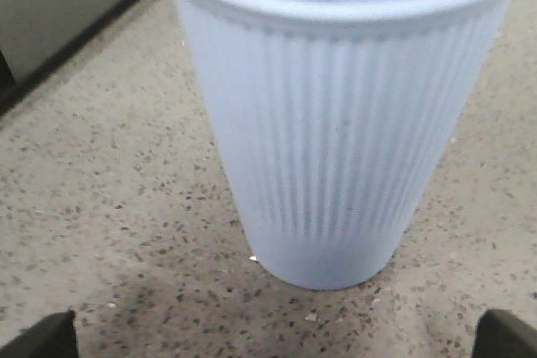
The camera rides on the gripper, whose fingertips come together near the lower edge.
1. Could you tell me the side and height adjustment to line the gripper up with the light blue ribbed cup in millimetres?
10 millimetres right; 61 millimetres up
